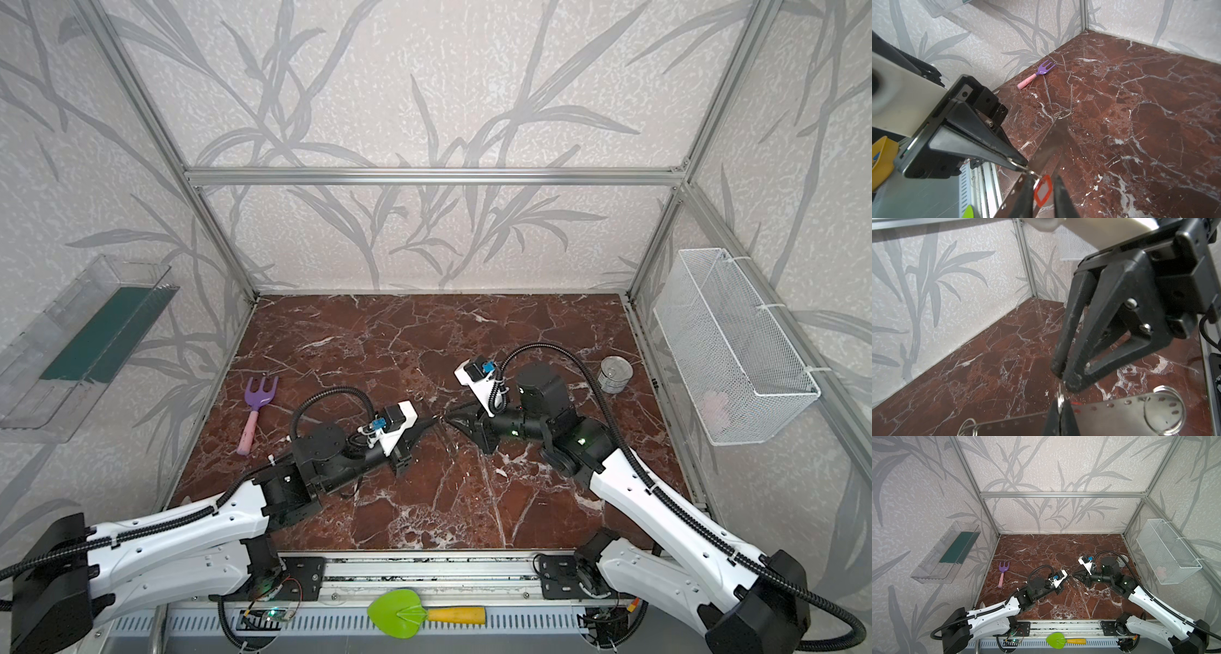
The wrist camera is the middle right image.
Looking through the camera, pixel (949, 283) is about 0.601 m away.
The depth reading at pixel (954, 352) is 0.605 m.
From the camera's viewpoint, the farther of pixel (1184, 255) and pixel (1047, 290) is pixel (1047, 290).
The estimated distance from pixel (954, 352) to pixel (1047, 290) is 0.503 m.
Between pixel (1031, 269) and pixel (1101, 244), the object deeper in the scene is pixel (1031, 269).
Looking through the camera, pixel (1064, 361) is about 0.122 m away.
